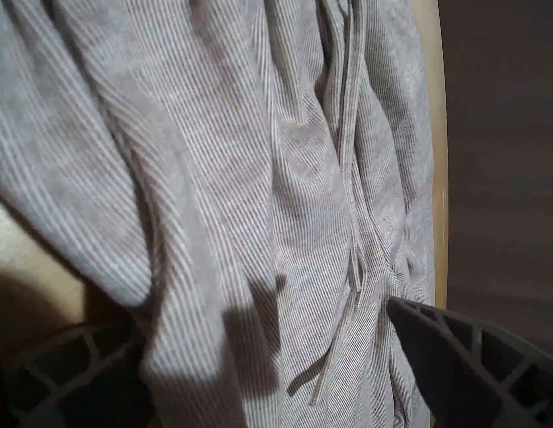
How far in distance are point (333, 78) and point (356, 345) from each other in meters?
0.18

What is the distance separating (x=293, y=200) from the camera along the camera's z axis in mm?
146

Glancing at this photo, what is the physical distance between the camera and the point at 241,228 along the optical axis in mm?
116

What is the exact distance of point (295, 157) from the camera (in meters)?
0.14

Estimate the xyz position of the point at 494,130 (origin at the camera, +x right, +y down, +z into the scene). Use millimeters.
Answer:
(624, -240, 850)

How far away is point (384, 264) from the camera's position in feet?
0.73

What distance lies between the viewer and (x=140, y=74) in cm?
8.6

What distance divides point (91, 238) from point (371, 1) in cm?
18.5

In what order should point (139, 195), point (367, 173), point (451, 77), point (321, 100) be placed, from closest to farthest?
point (139, 195), point (321, 100), point (367, 173), point (451, 77)

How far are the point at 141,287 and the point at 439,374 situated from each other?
0.08m

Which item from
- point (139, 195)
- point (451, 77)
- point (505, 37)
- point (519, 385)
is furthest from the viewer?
point (451, 77)

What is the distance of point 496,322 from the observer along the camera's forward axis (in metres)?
1.12

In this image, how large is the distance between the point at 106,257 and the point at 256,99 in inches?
2.92

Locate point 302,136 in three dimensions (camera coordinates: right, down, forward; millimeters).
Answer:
(12, -36, 150)

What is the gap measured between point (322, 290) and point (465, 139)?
0.95m

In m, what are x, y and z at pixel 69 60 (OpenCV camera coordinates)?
(-0.049, -0.036, 0.070)

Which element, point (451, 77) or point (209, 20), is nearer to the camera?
point (209, 20)

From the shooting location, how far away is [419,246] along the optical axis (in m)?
0.32

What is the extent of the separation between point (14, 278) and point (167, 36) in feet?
0.26

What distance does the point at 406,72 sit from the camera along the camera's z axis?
0.24 m

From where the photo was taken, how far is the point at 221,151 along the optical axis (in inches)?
4.35

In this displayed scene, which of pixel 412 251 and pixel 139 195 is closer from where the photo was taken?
pixel 139 195

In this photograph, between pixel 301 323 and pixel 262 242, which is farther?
pixel 301 323
